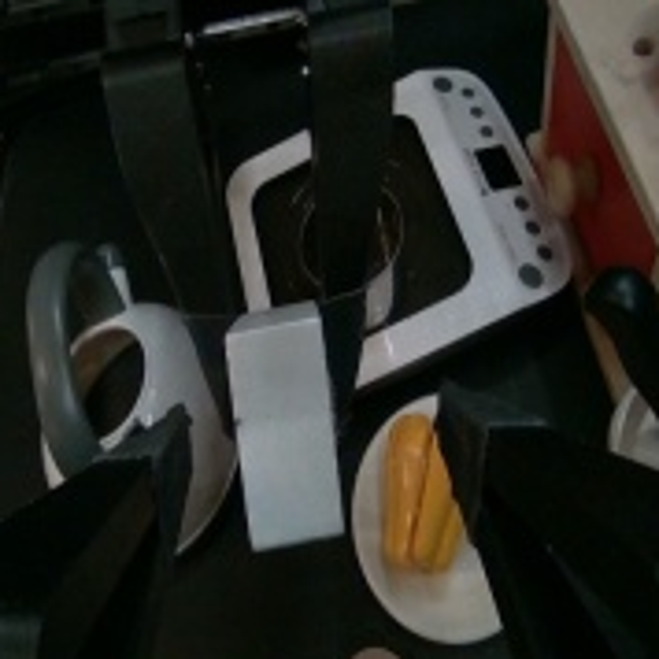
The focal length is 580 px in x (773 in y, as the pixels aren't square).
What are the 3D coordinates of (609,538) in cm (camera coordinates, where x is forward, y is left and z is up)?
(8.3, -3.9, -2.2)

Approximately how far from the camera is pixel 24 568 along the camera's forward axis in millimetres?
76

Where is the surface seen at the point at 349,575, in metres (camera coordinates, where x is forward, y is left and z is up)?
(0.311, -0.011, -0.099)

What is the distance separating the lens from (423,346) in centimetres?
32.0

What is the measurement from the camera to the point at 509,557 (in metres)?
0.119

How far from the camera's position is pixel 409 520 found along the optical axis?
0.906ft

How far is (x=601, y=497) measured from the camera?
0.298ft

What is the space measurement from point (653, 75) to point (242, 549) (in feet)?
0.862

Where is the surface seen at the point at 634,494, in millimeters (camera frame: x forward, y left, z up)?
(92, -47, -19)

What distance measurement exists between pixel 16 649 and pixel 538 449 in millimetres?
88

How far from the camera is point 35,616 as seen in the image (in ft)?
0.223

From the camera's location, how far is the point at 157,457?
11.4cm

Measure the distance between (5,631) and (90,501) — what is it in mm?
27

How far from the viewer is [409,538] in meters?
0.276

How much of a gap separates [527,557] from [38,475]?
13.75 inches

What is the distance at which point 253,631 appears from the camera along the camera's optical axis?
0.310 m
